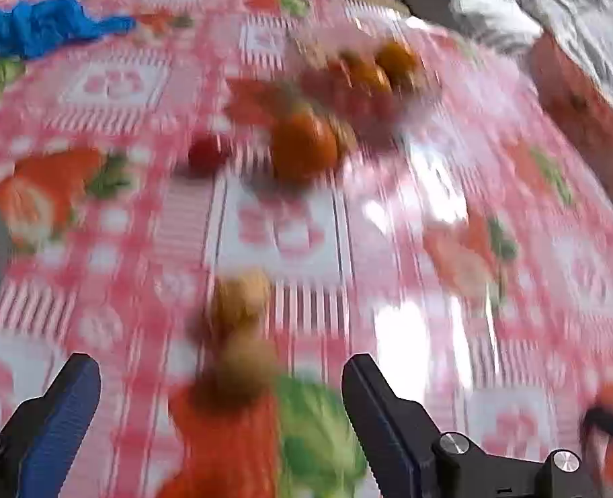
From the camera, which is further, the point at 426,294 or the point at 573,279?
the point at 573,279

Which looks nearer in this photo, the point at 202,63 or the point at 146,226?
the point at 146,226

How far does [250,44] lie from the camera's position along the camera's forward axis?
1.170ft

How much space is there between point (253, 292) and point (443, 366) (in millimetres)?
104

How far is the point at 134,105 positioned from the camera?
25.9cm

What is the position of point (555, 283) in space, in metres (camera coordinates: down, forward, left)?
(0.024, 0.261, -0.182)

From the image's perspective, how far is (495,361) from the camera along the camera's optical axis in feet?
0.675

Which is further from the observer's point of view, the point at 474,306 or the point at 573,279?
the point at 573,279

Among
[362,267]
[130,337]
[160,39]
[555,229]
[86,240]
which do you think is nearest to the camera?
[130,337]

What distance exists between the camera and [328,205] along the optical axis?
0.794 ft

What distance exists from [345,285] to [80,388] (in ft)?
0.473

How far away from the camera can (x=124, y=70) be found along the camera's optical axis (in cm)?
28.6

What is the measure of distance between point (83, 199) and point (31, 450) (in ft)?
0.551

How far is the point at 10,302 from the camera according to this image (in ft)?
0.501

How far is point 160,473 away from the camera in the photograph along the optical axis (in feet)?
0.436

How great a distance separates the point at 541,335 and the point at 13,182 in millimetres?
332

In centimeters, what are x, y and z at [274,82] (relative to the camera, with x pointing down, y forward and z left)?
(-13.5, 31.8, 2.2)

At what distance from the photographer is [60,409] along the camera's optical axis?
0.248 ft

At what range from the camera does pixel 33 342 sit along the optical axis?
0.479 ft

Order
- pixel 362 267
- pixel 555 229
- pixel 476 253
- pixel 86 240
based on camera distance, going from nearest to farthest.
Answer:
pixel 86 240, pixel 362 267, pixel 476 253, pixel 555 229

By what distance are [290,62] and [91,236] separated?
180mm

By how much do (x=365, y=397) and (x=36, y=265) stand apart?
0.162 meters

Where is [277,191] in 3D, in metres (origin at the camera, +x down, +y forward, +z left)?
(-0.034, 0.240, 0.016)
